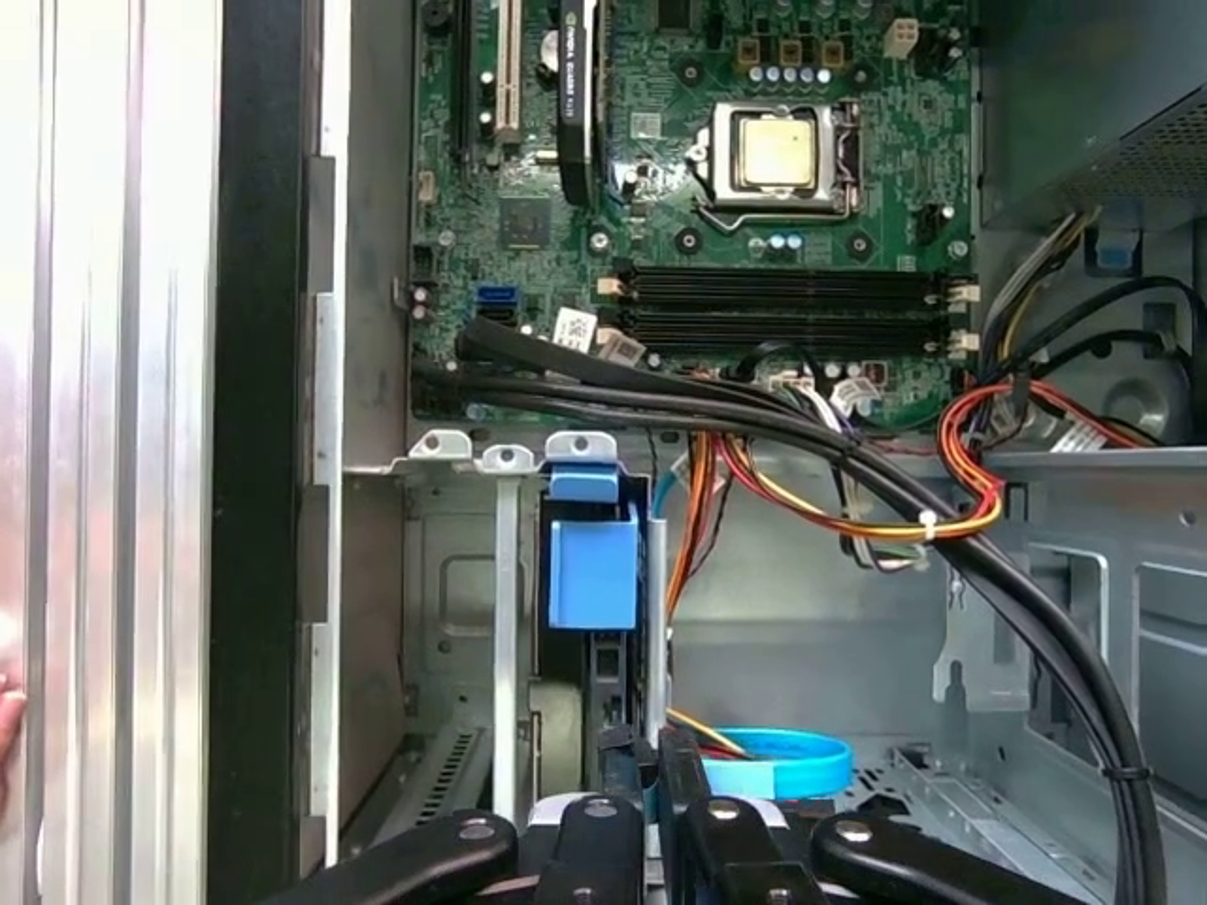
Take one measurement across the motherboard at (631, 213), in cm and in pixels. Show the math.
True size ≈ 24.5 cm
Edge pixels: (415, 213), (972, 213)
Size in the image = 972 - 415 = 557 px
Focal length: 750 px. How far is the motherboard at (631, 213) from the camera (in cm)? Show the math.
Depth = focal length * true size / size in the image = 750 * 24.5 / 557 = 33.0 cm
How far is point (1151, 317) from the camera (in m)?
0.34
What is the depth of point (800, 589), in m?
0.34
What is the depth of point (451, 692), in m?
0.33
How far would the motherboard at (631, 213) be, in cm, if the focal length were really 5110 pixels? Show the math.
Depth = focal length * true size / size in the image = 5110 * 24.5 / 557 = 224.8 cm
